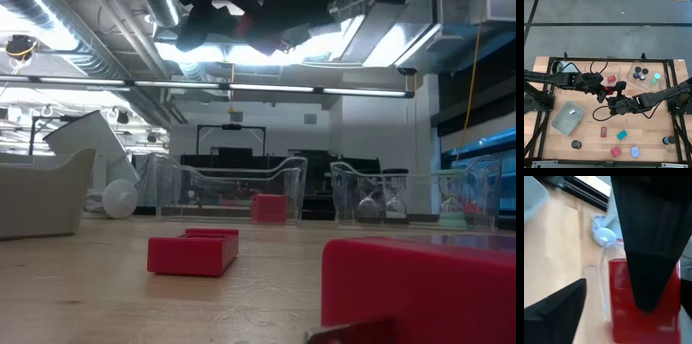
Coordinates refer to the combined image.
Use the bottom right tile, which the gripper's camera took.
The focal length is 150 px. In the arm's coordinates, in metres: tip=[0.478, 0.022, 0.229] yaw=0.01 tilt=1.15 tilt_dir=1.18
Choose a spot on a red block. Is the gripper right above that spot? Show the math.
Red block: pixel (619, 292)
Spot straight below the gripper: (531, 334)
Error right in the picture ≈ -0.012 m, ignoring height (the point only appears right of the landing spot because of the viewpoint)
Error up in the picture ≈ -0.008 m, ignoring height (the point only appears above the landing spot because of the viewpoint)
Picture right, in the arm's axes = (cos(yaw), sin(yaw)) = (cos(0.01), sin(0.01)) = (1.000, 0.010)
Picture up, in the arm's axes = (-sin(yaw), cos(yaw)) = (-0.010, 1.000)
Move = error right × picture right + error up × picture up = -0.012 × (1.000, 0.010) + (-0.008) × (-0.010, 1.000) = (-0.012, -0.008) m
Target = tip + move = (0.478, 0.022) + (-0.012, -0.008) = (0.466, 0.014) m
Distance to move = √((-0.012)² + (-0.008)²) = 0.014 m
Lined up (within 0.02 m)? 0.014 < 0.02, so yes
